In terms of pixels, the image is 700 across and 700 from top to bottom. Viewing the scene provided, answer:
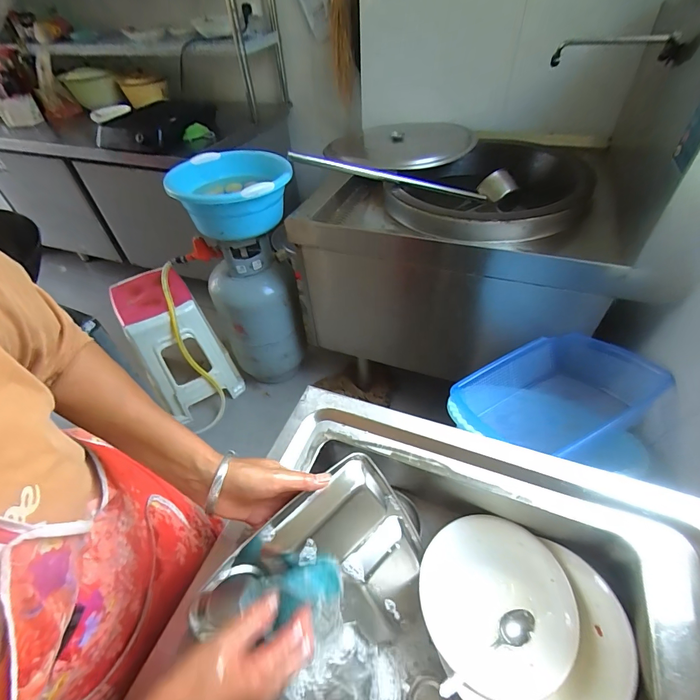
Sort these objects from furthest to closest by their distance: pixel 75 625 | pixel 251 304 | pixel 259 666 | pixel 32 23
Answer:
pixel 32 23
pixel 251 304
pixel 75 625
pixel 259 666

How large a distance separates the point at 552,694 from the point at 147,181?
5.837 ft

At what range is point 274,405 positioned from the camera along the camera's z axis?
146.0 centimetres

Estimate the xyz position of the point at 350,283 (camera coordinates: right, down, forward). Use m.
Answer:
(0.002, -0.198, 1.089)

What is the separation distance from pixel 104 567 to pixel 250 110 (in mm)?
1793

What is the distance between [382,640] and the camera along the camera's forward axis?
18.55 inches

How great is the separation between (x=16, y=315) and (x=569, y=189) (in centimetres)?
114.9

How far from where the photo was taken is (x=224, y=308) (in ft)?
4.092

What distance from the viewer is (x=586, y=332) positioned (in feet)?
2.824

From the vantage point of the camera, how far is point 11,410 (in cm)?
19.8

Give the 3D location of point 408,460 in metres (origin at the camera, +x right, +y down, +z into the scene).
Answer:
(0.081, 0.152, 0.503)

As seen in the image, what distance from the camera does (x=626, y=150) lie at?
1.195 meters

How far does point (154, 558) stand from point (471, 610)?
406 mm

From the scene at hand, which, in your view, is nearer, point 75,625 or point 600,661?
point 75,625

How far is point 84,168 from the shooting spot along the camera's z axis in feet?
4.978

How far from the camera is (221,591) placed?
1.185 feet

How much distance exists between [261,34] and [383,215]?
1.142 meters

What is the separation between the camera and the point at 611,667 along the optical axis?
1.272 feet

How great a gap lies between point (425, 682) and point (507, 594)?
0.152m

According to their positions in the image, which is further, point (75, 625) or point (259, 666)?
point (75, 625)

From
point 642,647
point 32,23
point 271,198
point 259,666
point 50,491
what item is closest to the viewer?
point 50,491

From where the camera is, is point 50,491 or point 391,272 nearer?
point 50,491

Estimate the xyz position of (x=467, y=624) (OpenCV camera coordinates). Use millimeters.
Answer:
(151, 350, 464)
